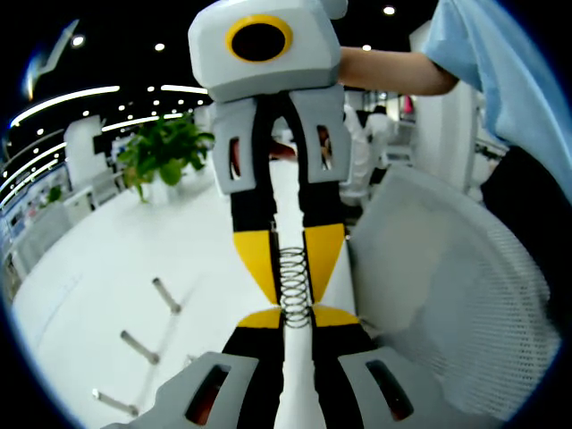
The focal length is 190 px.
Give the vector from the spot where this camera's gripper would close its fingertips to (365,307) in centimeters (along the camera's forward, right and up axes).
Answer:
(9.0, 8.9, -5.2)

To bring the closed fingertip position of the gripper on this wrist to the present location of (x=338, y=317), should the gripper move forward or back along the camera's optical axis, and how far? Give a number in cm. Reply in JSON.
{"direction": "back", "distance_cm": 2.9}

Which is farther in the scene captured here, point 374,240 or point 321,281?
point 374,240

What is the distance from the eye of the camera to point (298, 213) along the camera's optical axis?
42.1cm

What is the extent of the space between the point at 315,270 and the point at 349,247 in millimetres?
228

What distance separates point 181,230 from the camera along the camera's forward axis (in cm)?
38.2

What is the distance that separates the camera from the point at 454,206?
0.145 metres

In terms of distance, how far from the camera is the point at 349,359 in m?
0.051

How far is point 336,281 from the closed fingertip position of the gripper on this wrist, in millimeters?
139

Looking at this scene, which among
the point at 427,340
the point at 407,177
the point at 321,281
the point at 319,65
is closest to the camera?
the point at 319,65

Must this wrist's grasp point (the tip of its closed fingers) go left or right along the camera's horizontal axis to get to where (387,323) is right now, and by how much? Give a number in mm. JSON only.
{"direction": "right", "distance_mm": 103}

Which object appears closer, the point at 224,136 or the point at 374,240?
the point at 224,136

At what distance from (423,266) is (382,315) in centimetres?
7.2

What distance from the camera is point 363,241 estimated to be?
0.276 m

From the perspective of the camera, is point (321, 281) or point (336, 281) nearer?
point (321, 281)

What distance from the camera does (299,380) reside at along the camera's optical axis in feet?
0.424

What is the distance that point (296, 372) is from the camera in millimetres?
137

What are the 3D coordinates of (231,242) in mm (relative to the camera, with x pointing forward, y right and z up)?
(334, -112, -43)

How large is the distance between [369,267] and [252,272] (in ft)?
0.631

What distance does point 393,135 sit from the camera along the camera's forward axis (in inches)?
66.27

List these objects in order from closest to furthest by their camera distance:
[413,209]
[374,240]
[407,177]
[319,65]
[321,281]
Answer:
[319,65], [321,281], [413,209], [407,177], [374,240]

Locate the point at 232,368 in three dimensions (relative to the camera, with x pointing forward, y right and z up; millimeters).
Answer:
(47, -20, -50)

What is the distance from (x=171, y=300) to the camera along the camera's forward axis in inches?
7.38

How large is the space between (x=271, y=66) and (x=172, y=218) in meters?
0.487

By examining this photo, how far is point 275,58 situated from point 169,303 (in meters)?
0.263

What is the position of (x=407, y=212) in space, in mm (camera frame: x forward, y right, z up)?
(206, 145, 9)

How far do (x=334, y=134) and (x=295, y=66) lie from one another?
1.68 inches
